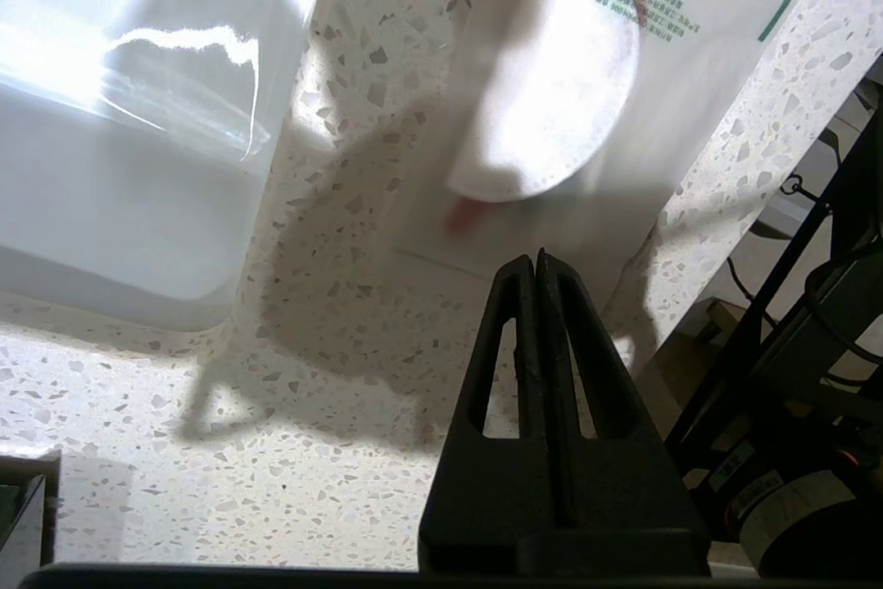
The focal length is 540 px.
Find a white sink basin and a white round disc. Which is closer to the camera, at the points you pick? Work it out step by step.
White sink basin: at (89, 203), depth ≈ 15.4 cm
White round disc: at (552, 105), depth ≈ 12.6 cm
Comparison: 12.6 < 15.4
Closer to the camera: white round disc
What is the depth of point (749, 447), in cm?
32.3
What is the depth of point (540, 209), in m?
0.141
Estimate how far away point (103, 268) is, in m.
0.147
